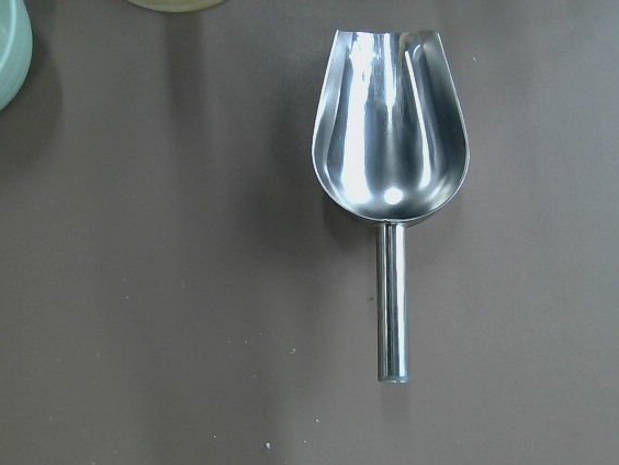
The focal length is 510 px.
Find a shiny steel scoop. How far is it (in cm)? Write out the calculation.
Position in the image: (387, 122)
Edges: (390, 33), (390, 382)
Size in pixels = 382 − 33 = 349 px
Real size ≈ 23.5 cm
Depth = focal length × real size / size in pixels = 510 × 23.5 / 349 = 34.3 cm
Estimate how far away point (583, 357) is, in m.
0.35
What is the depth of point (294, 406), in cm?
34.7
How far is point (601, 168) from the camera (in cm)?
35.5
